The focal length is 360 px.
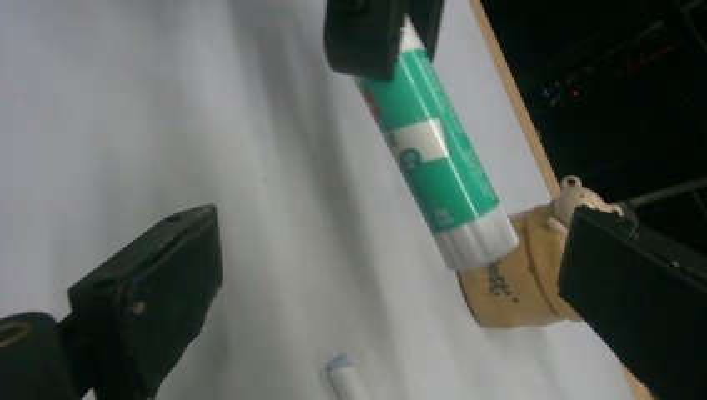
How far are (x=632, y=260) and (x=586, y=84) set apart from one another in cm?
210.2

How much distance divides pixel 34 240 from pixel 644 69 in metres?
2.141

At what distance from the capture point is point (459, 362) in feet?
0.766

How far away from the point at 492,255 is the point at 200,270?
83 mm

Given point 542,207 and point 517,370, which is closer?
point 542,207

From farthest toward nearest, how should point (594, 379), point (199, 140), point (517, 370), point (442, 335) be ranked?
1. point (594, 379)
2. point (517, 370)
3. point (442, 335)
4. point (199, 140)

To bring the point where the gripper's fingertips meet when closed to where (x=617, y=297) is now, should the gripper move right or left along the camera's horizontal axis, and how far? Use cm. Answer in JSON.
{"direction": "right", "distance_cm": 4.4}

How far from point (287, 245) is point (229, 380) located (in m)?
0.067

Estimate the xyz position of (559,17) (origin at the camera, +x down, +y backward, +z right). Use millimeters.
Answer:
(-647, -1277, 733)

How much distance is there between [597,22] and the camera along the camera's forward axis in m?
1.190

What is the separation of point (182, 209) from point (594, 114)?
202.5 cm

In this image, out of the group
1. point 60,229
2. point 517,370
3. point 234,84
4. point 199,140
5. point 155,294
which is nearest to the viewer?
point 155,294

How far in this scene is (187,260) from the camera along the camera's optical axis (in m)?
0.073

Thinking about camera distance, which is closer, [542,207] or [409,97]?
[409,97]

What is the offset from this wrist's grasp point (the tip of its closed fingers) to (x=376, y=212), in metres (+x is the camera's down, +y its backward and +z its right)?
(0.002, -0.127, 0.006)

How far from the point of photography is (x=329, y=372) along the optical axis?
0.172 metres

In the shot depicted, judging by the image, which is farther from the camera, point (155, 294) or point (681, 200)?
point (681, 200)

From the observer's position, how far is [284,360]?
16.8 cm

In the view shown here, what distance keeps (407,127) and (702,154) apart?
67.97 inches

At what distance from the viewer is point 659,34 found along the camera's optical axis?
5.104 feet

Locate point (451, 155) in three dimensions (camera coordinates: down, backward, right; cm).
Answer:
(-1.3, -11.2, 3.0)

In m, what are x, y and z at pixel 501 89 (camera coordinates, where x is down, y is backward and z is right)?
(-0.136, -0.444, 0.182)

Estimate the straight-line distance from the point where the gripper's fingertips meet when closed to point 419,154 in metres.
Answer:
0.024

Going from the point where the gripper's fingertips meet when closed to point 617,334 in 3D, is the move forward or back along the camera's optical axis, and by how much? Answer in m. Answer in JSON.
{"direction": "back", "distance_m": 0.040}

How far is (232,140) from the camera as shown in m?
0.194

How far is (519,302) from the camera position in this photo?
227mm

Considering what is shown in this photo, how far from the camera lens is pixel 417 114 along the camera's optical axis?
0.112 meters
